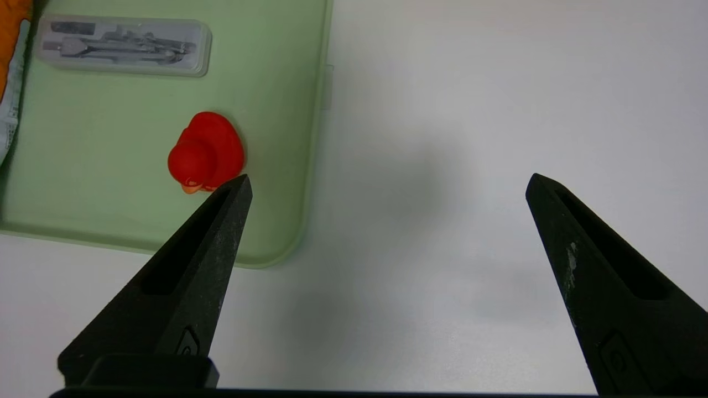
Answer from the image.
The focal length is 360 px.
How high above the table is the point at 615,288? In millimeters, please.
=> 150 millimetres
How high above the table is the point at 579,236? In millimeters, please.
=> 137 millimetres
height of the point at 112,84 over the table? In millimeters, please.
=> 0 millimetres
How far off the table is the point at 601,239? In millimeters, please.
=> 137 millimetres
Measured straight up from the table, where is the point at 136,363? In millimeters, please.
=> 180 millimetres
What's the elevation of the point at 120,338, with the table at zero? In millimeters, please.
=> 174 millimetres
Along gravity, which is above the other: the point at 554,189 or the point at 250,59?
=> The point at 554,189
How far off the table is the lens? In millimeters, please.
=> 231 millimetres
